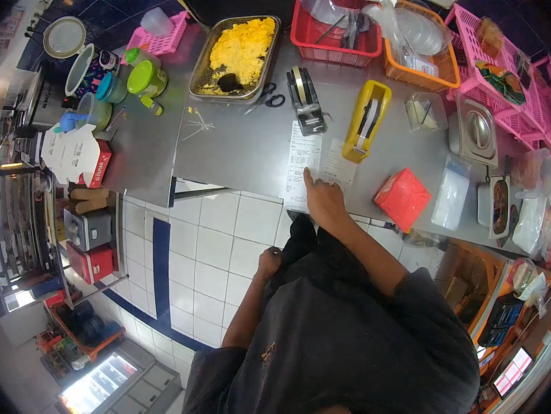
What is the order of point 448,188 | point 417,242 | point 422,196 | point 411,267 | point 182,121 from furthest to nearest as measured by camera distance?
point 411,267, point 417,242, point 182,121, point 448,188, point 422,196

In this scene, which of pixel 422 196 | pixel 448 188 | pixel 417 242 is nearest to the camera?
pixel 422 196

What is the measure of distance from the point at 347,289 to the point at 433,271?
1.360 meters

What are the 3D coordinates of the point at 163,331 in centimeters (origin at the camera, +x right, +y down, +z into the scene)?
(-122.9, 137.1, 180.8)

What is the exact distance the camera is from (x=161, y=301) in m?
1.751

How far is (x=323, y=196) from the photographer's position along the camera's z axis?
1.451 ft

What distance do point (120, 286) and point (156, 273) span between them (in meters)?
0.756

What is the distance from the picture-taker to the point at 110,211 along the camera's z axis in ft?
5.146

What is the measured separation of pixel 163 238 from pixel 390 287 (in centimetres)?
173.3

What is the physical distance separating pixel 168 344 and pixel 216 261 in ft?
4.489

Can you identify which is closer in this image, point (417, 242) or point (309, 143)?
point (309, 143)

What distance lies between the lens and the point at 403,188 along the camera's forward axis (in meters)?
0.376

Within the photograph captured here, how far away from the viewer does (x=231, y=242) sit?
4.909ft

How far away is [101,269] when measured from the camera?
1472 mm

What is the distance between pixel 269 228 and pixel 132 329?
235.0cm

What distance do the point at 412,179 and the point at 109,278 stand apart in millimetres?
2972

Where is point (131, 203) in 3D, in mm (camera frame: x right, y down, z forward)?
(-1338, -33, 1651)

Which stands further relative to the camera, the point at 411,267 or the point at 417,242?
the point at 411,267

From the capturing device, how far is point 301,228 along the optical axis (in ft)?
3.519

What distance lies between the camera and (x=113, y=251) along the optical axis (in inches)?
63.60

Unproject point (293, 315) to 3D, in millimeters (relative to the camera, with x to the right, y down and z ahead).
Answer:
(31, 185, 331)

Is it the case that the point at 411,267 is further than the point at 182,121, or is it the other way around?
the point at 411,267

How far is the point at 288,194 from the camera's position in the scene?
53.8cm
